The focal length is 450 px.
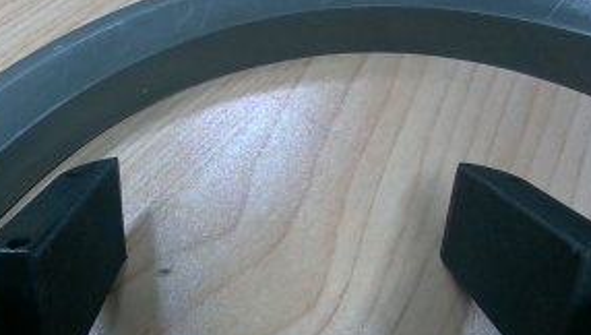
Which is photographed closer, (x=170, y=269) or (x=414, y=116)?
(x=170, y=269)

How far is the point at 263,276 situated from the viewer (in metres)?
0.10

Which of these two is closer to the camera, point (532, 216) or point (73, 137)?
point (532, 216)

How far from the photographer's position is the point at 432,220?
4.41 inches

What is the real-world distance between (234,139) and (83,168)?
0.04 metres

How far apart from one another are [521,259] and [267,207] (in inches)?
2.13

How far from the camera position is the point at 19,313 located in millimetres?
58

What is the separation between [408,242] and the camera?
10.8cm

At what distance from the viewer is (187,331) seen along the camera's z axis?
9.3 cm

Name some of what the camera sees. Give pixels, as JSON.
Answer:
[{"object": "ring", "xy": [220, 11]}]

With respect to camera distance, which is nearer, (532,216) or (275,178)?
(532,216)

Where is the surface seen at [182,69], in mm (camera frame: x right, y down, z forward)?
(-29, -26, 115)

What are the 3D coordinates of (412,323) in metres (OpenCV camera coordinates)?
(0.025, 0.034, 0.100)

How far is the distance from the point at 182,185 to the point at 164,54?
32 mm

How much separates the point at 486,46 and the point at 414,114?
0.096 ft

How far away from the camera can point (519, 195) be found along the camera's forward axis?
3.17 inches

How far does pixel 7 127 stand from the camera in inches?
3.49

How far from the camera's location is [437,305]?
4.02 inches
